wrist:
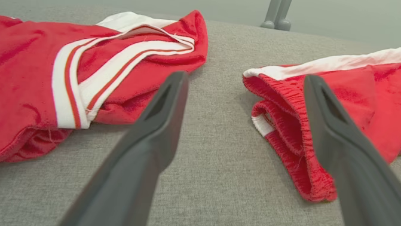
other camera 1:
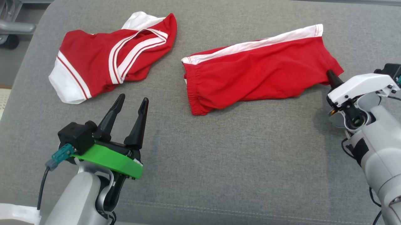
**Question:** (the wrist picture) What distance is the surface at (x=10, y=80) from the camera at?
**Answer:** 20.0 cm

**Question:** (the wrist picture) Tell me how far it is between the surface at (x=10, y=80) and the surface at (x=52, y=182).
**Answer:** 7.1 cm

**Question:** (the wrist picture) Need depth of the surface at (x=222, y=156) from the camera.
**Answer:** 23.3 cm

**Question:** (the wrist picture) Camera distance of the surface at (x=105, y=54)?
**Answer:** 24.7 cm

